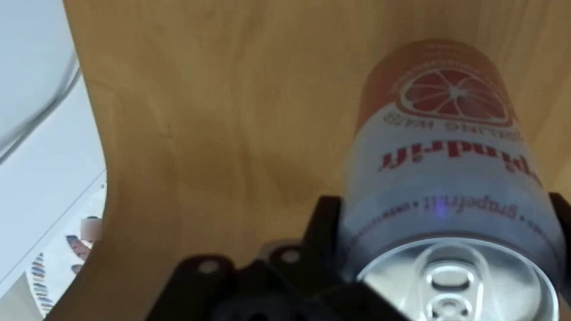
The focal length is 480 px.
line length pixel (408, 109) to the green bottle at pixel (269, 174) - green bottle not found
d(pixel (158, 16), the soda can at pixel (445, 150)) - 17.9 centimetres
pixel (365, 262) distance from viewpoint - 12.5 centimetres
